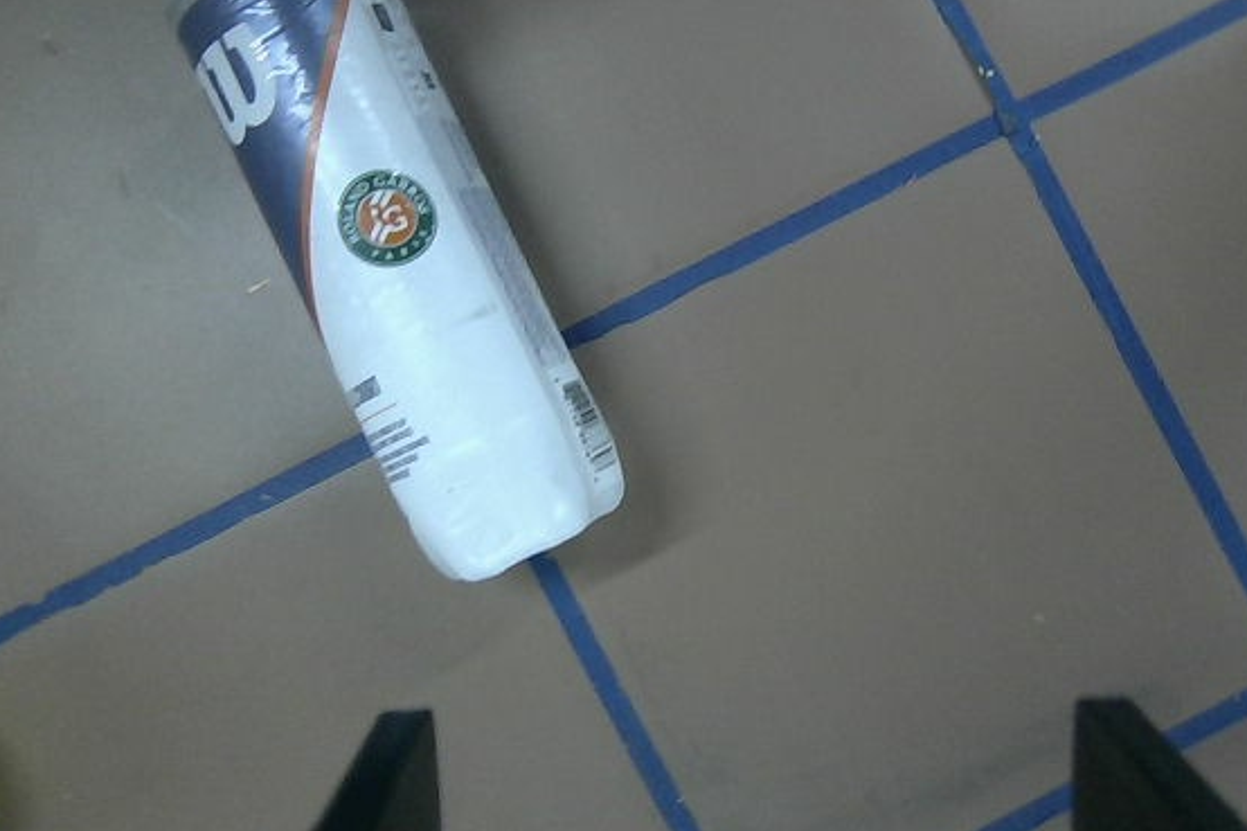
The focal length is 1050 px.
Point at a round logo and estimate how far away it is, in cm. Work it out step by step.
Location: (383, 212)
Endpoints: (338, 218), (435, 218)
Size in the image = 435 − 338 = 97 px
Actual size ≈ 2.9 cm
Distance from the camera = focal length × actual size ÷ size in the image = 1050 × 2.9 ÷ 97 = 31.4 cm
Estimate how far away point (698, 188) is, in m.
0.402
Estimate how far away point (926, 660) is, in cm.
40.1
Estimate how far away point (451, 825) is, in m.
0.396
